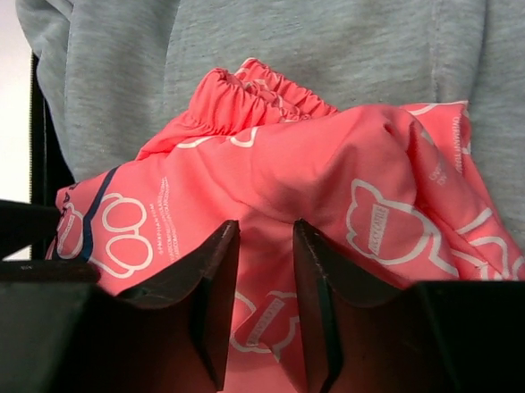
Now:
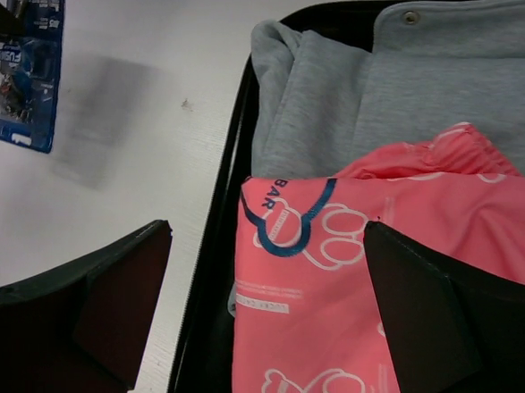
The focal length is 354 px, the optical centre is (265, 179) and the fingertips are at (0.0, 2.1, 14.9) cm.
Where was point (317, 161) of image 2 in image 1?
[126, 157]
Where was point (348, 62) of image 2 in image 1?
[145, 8]
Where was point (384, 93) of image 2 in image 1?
[189, 37]
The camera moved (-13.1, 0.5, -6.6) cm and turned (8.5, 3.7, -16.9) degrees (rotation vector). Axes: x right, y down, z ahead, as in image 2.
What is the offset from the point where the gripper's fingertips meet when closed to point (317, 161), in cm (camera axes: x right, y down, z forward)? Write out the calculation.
Same point in image 1: (126, 157)
Lens distortion: small
Corrected for the turn = (126, 157) rotated by (-8.5, -3.7, 16.9) degrees = (105, 165)
Disparity in x = 105 - 317 = -212 px
Pixels from centre = 105 - 265 = -160 px
Depth = (focal length * move right - pixels from centre * move ahead) / disparity = (354 * (-13.1) - (-160) * (-6.6)) / (-212) = (-4637.4 - 1056) / (-212) = -5693.4 / (-212) = 26.9 cm
Right of the camera = (x - centre x) * depth / focal length = (317 - 265) * 26.9 / 354 = 4.0 cm
Down from the camera = (y - centre y) * depth / focal length = (161 - 179) * 26.9 / 354 = -1.4 cm
From the fingertips = (right, down, depth) - fingertips = (4.0, -1.4, 26.9) - (0.0, 2.1, 14.9) = (4.0, -3.5, 12.0) cm
Between the fingers? no
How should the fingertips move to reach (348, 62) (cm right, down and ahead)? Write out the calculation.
Same point in image 1: (145, 8)
Lens distortion: small
Corrected for the turn = (145, 8) rotated by (-8.5, -3.7, 16.9) degrees = (173, 37)
Disparity in x = 173 - 348 = -175 px
Pixels from centre = 173 - 265 = -92 px
Depth = (focal length * move right - pixels from centre * move ahead) / disparity = (354 * (-13.1) - (-92) * (-6.6)) / (-175) = (-4637.4 - 607.2) / (-175) = -5244.6 / (-175) = 30.0 cm
Right of the camera = (x - centre x) * depth / focal length = (348 - 265) * 30.0 / 354 = 7.0 cm
Down from the camera = (y - centre y) * depth / focal length = (62 - 179) * 30.0 / 354 = -9.9 cm
From the fingertips = (right, down, depth) - fingertips = (7.0, -9.9, 30.0) - (0.0, 2.1, 14.9) = (7.0, -12.0, 15.1) cm
Between the fingers? no
